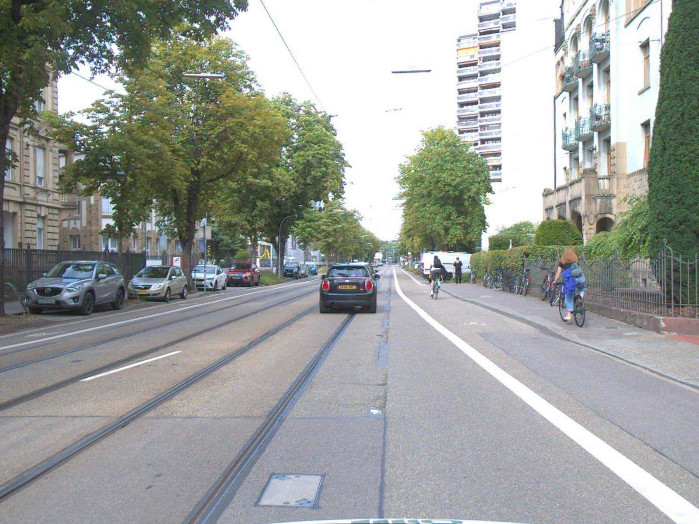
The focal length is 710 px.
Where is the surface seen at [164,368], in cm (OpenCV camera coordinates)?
(-264, 145, 1017)

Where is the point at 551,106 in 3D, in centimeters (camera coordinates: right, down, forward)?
(1589, -1161, 5482)

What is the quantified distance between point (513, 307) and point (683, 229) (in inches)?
279

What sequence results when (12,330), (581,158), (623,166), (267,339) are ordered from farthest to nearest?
(581,158), (623,166), (12,330), (267,339)

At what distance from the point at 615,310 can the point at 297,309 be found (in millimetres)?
9785

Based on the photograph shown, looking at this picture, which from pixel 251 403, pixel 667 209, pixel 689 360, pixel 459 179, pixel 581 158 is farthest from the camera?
pixel 459 179

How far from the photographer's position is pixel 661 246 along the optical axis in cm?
1516

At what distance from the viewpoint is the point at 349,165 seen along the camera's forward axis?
69078 millimetres

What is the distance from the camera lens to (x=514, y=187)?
76.7 meters

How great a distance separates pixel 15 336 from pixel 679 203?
49.3ft

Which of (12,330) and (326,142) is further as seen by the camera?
(326,142)

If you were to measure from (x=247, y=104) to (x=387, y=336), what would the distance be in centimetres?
2174

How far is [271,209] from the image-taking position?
2580 inches

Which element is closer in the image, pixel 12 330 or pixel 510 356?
pixel 510 356

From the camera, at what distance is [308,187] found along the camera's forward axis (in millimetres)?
62180

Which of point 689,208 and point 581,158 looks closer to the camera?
point 689,208

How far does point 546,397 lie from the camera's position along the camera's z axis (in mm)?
8002

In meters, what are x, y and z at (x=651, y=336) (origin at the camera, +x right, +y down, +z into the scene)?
(5.90, 1.38, 13.61)

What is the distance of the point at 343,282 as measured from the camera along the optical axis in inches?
790

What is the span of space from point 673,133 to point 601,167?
2296cm

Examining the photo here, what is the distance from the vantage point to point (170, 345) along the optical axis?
13.3m

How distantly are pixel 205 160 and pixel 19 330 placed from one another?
17019 millimetres

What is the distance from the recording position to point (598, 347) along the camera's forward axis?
502 inches
